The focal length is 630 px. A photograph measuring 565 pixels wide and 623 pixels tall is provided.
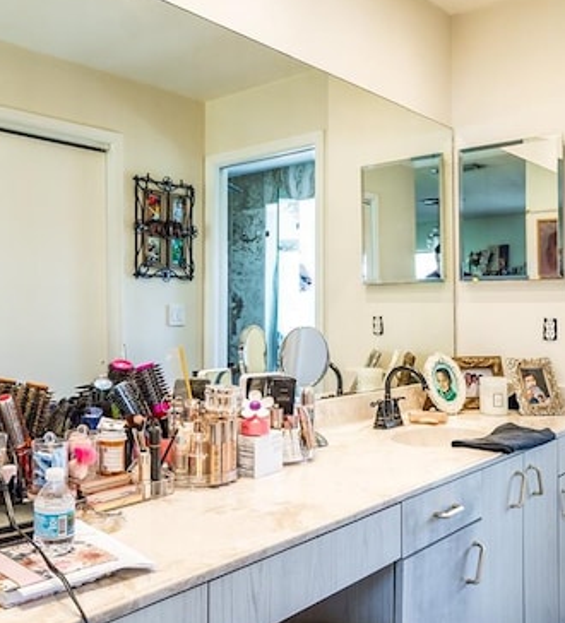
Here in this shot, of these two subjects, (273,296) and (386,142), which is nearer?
(273,296)

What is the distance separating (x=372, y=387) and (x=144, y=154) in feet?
4.21

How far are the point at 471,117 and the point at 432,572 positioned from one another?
81.6 inches

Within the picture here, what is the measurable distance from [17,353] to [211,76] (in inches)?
38.2

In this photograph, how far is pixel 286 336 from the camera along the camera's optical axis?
217 centimetres

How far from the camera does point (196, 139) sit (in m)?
1.89

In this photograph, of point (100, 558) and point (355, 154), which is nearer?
point (100, 558)

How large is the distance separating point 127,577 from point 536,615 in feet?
5.18

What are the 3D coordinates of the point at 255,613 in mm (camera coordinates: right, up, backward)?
(-42, -535, -1122)

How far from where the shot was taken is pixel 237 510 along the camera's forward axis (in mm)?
1348

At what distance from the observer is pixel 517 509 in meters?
1.88

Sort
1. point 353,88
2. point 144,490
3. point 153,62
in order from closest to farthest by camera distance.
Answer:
point 144,490 < point 153,62 < point 353,88

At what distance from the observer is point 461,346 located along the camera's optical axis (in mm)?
2850

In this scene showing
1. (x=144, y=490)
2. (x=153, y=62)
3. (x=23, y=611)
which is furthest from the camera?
(x=153, y=62)

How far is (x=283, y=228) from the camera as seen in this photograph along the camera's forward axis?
216 cm

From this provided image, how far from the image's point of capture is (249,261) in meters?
2.03

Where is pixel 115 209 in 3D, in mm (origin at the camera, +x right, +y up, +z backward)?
(-427, 266, -1718)

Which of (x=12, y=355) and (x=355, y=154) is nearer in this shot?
(x=12, y=355)

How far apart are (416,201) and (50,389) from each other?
5.89 feet

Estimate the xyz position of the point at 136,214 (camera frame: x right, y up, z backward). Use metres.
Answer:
(-0.39, 0.26, -1.77)

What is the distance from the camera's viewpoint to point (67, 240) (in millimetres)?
1626

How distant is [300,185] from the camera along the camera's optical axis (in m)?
2.22

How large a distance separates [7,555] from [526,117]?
2.49 meters
